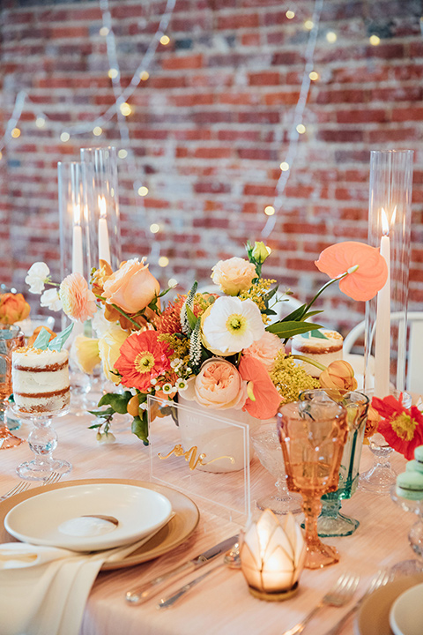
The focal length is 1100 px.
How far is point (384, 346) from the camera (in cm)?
149.3
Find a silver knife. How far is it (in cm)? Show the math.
Pixel: (177, 571)
Edges: (127, 601), (237, 538)
Span in the image = √((237 - 127)² + (601 - 538)²) = 127 px
Physical span ≈ 14.0 cm
Distance = focal length × physical span / span in the image = 1100 × 14.0 / 127 = 121.3 cm
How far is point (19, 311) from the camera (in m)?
1.987
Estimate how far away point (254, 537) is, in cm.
117.7
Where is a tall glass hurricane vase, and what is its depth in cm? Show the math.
Pixel: (398, 270)
Edges: (382, 397), (393, 150)
Span in the image = √((393 - 382)² + (397 - 150)²) = 247 px
Physical span ≈ 33.5 cm
Distance = focal length × physical span / span in the image = 1100 × 33.5 / 247 = 149.2 cm
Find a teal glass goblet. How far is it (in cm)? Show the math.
Pixel: (347, 463)
Edges: (337, 535), (349, 392)
Span in the image = √((349 - 337)² + (535 - 392)²) = 144 px
Physical span ≈ 17.4 cm
Distance = focal length × physical span / span in the image = 1100 × 17.4 / 144 = 132.9 cm
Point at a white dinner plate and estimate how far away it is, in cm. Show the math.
Pixel: (89, 531)
Edges: (4, 524), (170, 510)
Span in the image = √((170 - 4)² + (524 - 510)²) = 167 px
Physical span ≈ 20.0 cm
Distance = focal length × physical span / span in the image = 1100 × 20.0 / 167 = 131.7 cm
